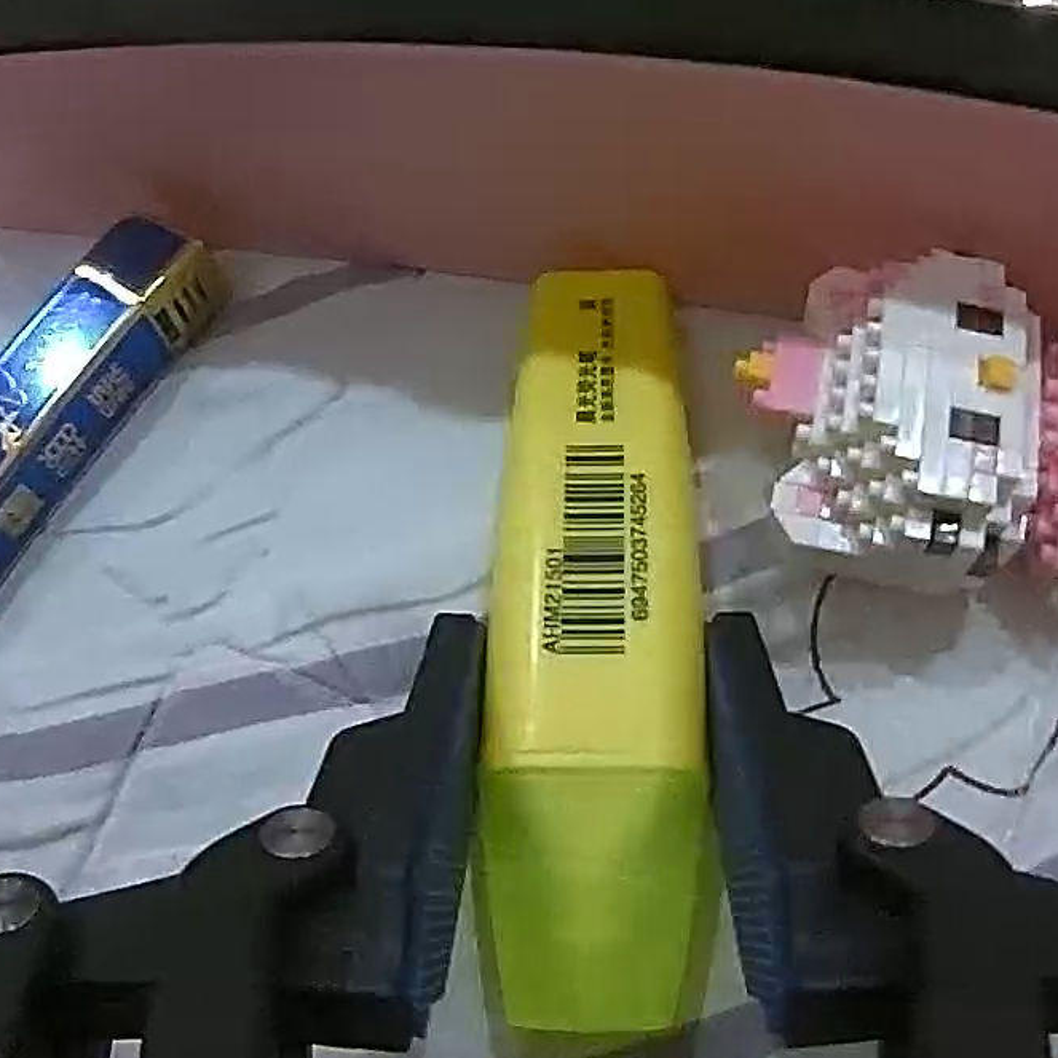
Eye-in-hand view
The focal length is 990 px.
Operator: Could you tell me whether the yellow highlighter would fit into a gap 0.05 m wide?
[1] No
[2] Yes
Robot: 2
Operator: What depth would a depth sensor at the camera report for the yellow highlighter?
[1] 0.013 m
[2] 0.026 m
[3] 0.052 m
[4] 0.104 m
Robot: 4
